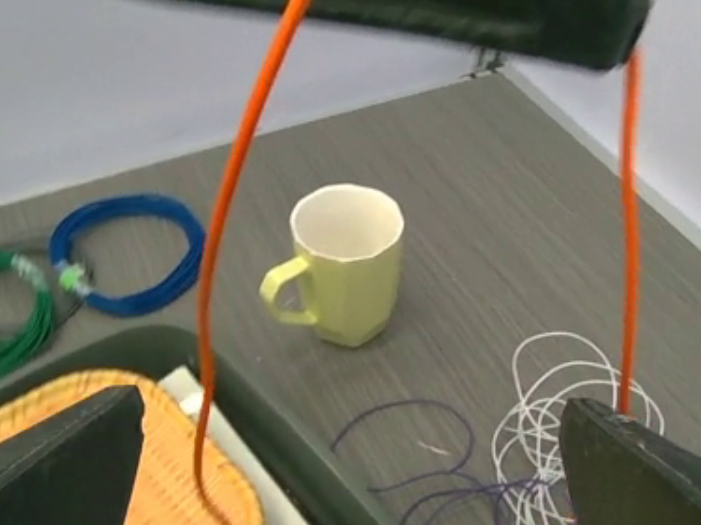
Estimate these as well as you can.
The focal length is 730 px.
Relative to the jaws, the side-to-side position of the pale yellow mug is 1 centimetre to the left.
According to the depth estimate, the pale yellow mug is 51 centimetres from the camera.
